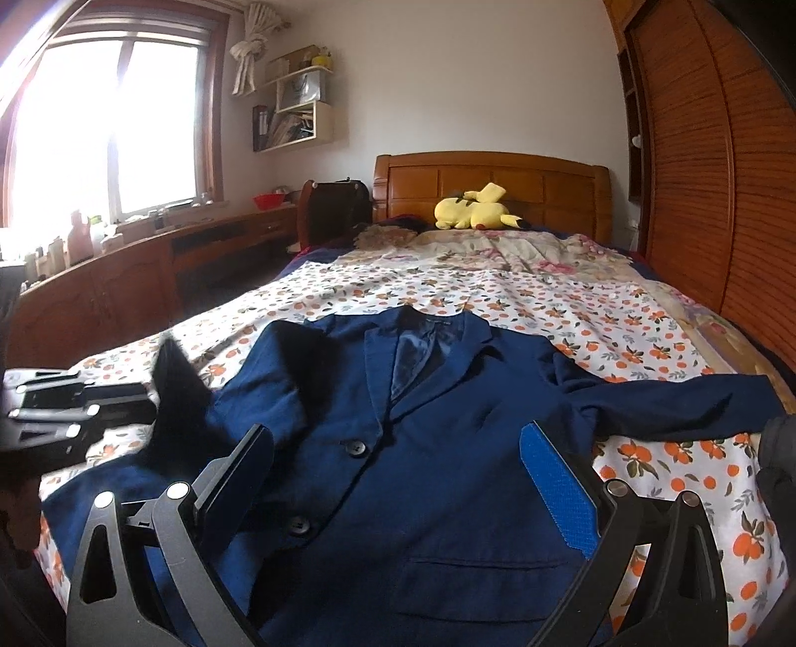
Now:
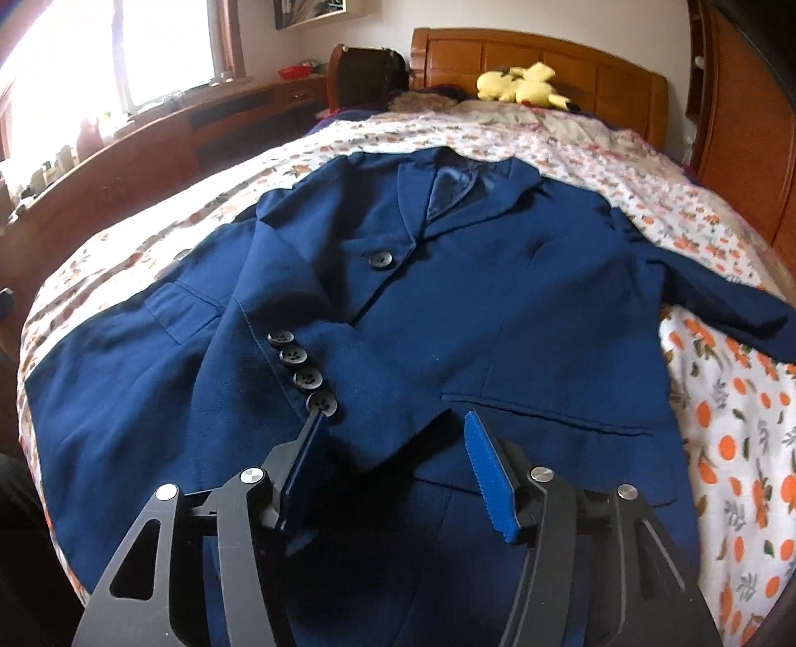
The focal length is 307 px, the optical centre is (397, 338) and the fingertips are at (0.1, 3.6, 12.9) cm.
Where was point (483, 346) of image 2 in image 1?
[439, 519]
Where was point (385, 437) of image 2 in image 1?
[370, 592]
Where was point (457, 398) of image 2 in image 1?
[420, 559]
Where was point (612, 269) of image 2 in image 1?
[549, 423]
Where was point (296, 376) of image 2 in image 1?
[301, 554]
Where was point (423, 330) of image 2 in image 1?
[392, 512]
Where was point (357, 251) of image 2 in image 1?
[336, 438]
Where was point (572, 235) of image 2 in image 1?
[517, 396]
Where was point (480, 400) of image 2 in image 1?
[437, 560]
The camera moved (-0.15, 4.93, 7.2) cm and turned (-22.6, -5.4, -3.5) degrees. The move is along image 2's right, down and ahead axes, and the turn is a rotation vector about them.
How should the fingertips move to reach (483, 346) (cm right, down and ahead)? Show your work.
Match in image 1: (439, 519)
Lens distortion: too large to triangulate
Depth by eye ≈ 16.9 cm
Right of the camera ≈ 4.9 cm
Down from the camera ≈ 0.4 cm
From the fingertips = (right, down, depth) - fingertips = (4.9, 0.4, 16.9) - (0.1, 3.6, 12.9) = (4.8, -3.2, 4.0) cm
Between the fingers? no
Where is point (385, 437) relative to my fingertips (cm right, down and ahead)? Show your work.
Match in image 1: (370, 592)
Lens distortion: too large to triangulate
Depth by eye ≈ 12.3 cm
Right of the camera = (x - centre x) · depth / focal length = (385 - 397) · 12.3 / 307 = -0.5 cm
Down from the camera = (y - centre y) · depth / focal length = (437 - 338) · 12.3 / 307 = 4.0 cm
From the fingertips = (right, down, depth) - fingertips = (-0.5, 4.0, 12.3) - (0.1, 3.6, 12.9) = (-0.6, 0.4, -0.6) cm
Between the fingers? yes
